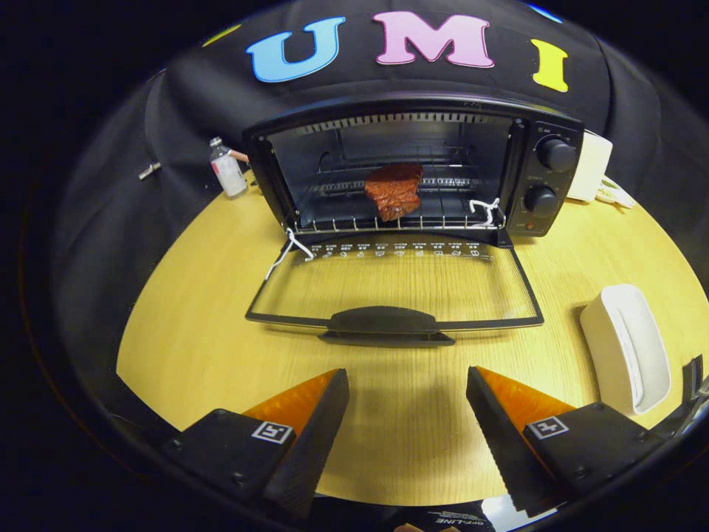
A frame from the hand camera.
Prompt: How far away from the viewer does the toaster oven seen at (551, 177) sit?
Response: 16.9 cm

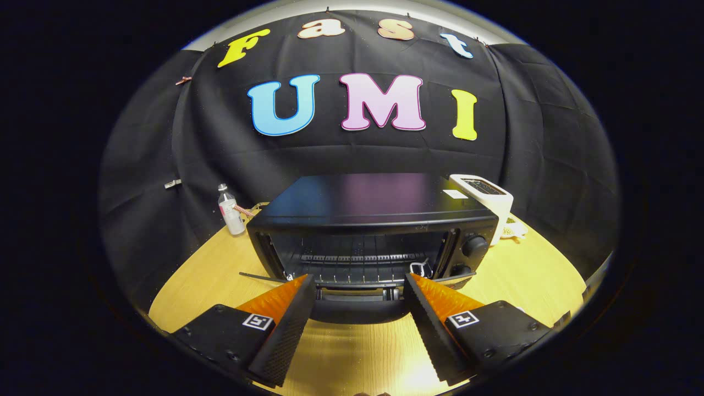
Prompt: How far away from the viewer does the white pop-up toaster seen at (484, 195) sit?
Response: 33.6 cm

